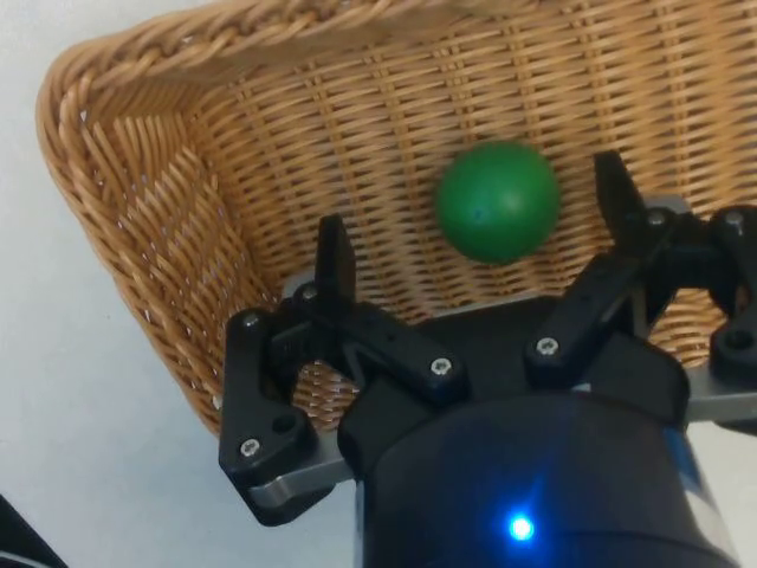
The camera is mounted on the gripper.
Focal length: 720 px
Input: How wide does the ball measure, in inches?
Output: 1.8
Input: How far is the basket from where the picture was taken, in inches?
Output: 11.0
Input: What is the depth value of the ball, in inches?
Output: 9.9
